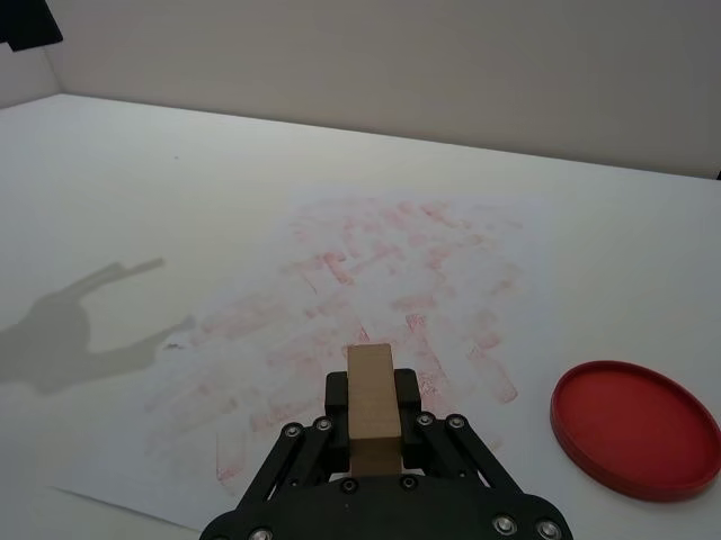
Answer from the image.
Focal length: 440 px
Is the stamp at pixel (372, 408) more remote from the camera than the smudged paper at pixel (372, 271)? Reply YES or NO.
NO
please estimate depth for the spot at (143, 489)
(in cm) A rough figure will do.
18
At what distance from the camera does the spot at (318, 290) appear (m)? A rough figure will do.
0.28
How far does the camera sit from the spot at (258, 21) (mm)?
511
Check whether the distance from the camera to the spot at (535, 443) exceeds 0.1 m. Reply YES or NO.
YES
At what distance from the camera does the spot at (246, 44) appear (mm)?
533
